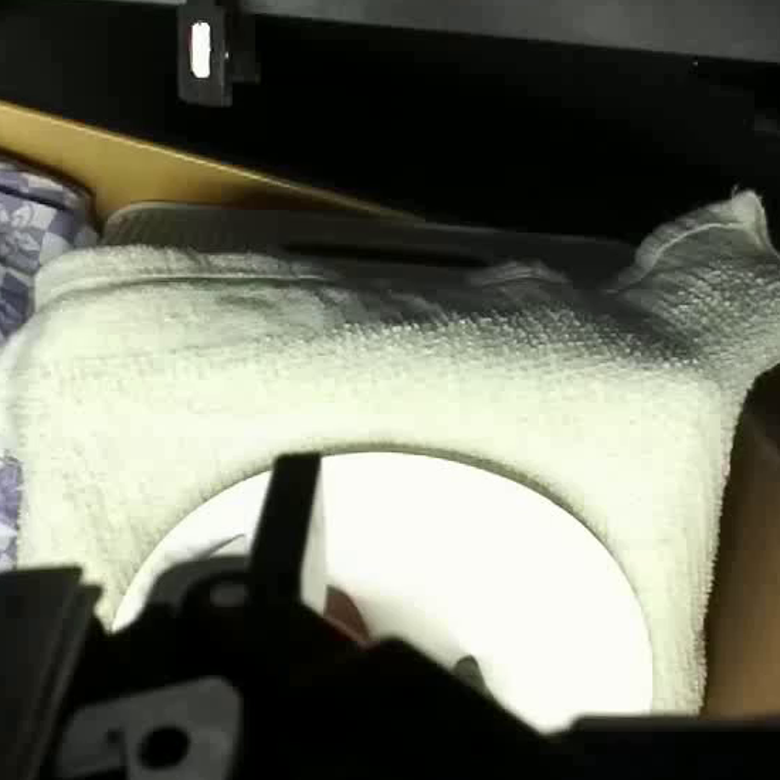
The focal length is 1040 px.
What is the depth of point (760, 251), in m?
0.442
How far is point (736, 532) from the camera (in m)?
0.445
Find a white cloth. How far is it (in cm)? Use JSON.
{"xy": [195, 363], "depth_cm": 38.1}
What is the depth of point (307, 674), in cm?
9.5
